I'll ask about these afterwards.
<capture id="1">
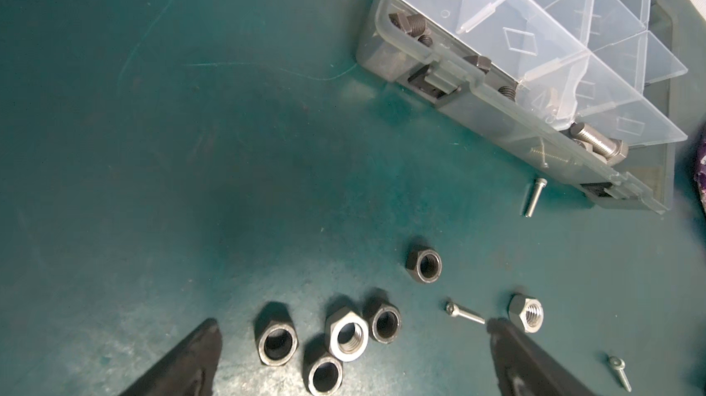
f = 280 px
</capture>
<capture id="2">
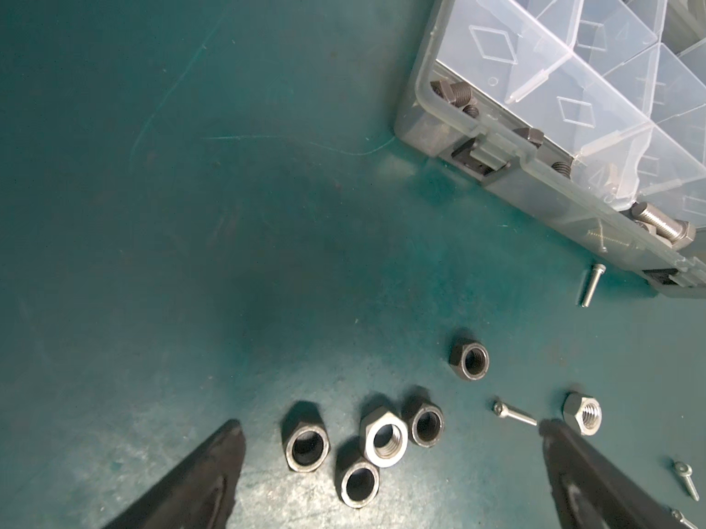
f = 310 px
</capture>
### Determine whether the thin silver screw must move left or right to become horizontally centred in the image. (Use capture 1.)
Left

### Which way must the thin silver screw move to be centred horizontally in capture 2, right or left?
Left

